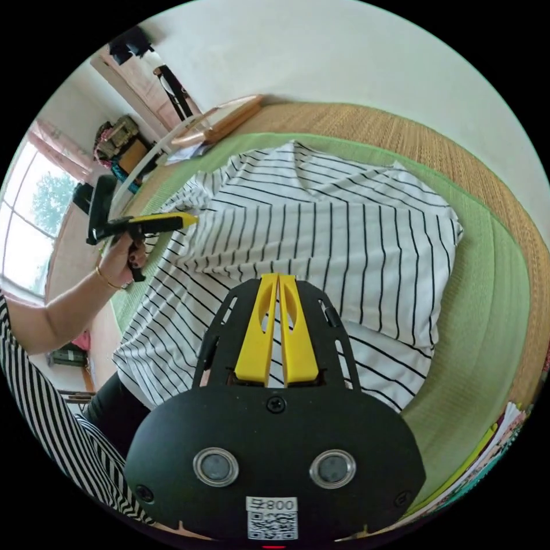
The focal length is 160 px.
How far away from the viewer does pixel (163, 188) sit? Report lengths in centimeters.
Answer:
57 cm
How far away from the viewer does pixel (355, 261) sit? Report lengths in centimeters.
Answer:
23 cm
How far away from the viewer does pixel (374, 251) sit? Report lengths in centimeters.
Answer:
22 cm
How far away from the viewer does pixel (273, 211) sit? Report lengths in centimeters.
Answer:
30 cm
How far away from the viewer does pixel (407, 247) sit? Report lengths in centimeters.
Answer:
20 cm
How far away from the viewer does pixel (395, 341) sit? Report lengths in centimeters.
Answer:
17 cm
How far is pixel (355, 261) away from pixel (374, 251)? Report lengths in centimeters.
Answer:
4 cm
